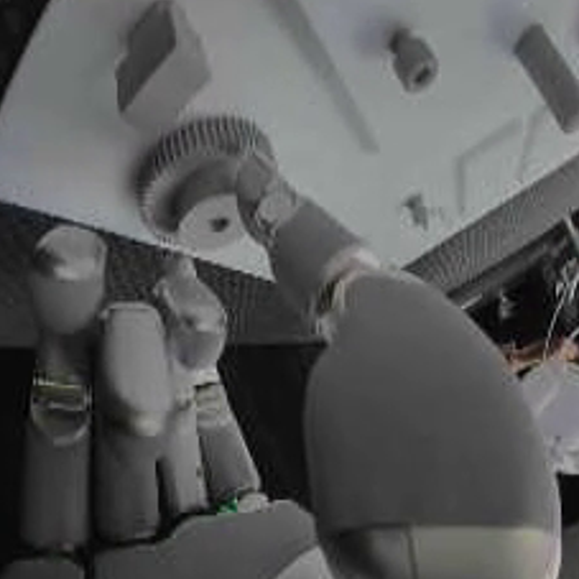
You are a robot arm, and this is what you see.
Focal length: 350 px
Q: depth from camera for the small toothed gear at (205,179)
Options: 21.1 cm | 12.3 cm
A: 12.3 cm
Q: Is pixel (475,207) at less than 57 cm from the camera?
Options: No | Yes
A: Yes
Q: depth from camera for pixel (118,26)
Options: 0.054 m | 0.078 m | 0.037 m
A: 0.078 m
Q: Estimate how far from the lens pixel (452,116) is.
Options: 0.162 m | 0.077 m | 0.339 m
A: 0.162 m
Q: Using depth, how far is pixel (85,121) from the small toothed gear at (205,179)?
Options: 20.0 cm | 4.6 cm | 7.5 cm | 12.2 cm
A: 4.6 cm
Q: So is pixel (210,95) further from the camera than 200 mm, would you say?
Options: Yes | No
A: No
